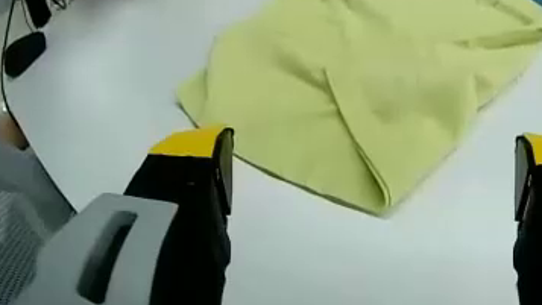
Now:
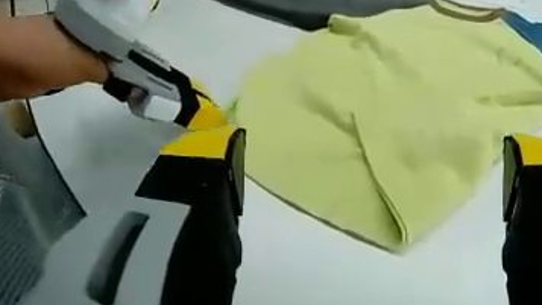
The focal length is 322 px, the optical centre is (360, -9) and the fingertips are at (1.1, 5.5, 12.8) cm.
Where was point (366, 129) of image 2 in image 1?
[340, 84]
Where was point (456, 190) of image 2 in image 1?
[437, 141]
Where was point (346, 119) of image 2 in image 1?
[318, 75]
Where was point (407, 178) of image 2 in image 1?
[386, 132]
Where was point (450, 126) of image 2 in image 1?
[428, 74]
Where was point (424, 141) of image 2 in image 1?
[401, 92]
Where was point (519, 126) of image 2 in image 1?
[502, 71]
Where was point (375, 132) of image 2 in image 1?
[349, 87]
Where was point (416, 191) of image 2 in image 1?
[396, 147]
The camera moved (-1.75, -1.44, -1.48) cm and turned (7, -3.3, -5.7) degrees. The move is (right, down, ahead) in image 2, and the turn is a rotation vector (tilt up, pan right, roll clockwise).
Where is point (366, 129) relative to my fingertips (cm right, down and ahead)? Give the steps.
In image 1: (340, 84)
Lens distortion: too large to triangulate
Depth by eye ≈ 26.4 cm
Right of the camera ≈ 0.5 cm
Down from the camera ≈ 12.1 cm
Offset = (right, down, depth) - fingertips = (0.5, 12.1, 26.4) - (1.1, 5.5, 12.8) = (-0.6, 6.6, 13.6) cm
Between the fingers? no
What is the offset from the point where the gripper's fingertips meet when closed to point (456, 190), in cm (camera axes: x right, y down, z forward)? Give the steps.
In image 1: (437, 141)
Lens distortion: too large to triangulate
Depth by eye ≈ 20.2 cm
Right of the camera ≈ 7.2 cm
Down from the camera ≈ 15.1 cm
Offset = (right, down, depth) - fingertips = (7.2, 15.1, 20.2) - (1.1, 5.5, 12.8) = (6.1, 9.6, 7.4) cm
Between the fingers? no
